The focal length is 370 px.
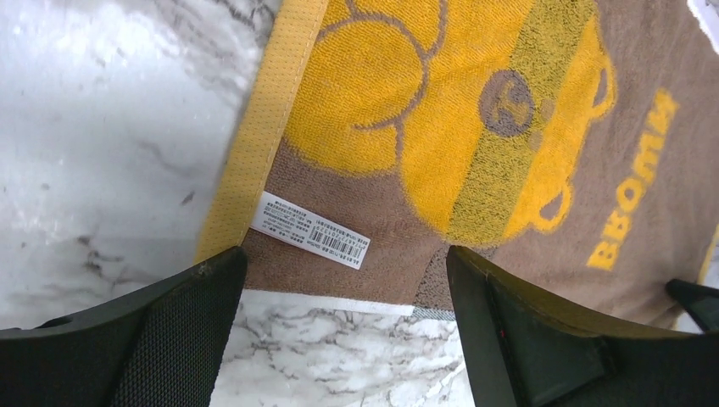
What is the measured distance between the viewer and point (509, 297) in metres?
0.090

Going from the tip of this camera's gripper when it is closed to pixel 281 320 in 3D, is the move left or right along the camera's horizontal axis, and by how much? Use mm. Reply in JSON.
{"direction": "left", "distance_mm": 31}

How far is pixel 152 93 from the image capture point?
0.124 m

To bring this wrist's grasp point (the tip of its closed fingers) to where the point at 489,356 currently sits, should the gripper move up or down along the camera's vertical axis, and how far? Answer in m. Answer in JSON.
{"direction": "down", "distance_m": 0.023}

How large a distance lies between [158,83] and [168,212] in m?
0.046

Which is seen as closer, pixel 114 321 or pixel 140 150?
pixel 114 321

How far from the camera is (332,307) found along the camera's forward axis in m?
0.182

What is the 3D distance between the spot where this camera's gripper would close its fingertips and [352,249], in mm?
29

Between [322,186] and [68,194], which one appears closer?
[68,194]

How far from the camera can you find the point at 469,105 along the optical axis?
0.189m

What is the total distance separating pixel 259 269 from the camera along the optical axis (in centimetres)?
15.8

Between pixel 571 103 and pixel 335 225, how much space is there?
0.170 m

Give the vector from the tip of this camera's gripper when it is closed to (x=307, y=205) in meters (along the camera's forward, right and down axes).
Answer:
(0.012, -0.017, -0.020)

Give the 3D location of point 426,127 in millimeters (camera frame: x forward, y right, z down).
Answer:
(180, 31, -40)

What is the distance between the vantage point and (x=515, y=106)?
20.4 cm

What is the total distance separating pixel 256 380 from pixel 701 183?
425 millimetres

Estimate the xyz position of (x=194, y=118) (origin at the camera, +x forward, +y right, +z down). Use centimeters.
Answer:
(13.2, -6.1, -3.3)

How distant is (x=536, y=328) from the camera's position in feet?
0.248

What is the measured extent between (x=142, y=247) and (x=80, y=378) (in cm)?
8.2

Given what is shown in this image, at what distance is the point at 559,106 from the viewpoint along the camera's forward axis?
0.221m

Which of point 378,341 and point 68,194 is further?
point 378,341

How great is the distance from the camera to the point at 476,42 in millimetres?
181

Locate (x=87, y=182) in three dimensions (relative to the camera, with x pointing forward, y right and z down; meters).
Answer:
(0.122, -0.092, -0.009)

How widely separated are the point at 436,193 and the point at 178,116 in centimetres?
12.5

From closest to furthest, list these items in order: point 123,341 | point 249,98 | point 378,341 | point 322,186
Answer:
point 123,341, point 249,98, point 322,186, point 378,341

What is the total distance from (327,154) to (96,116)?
83mm

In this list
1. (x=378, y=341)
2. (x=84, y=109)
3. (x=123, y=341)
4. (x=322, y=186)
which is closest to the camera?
(x=123, y=341)
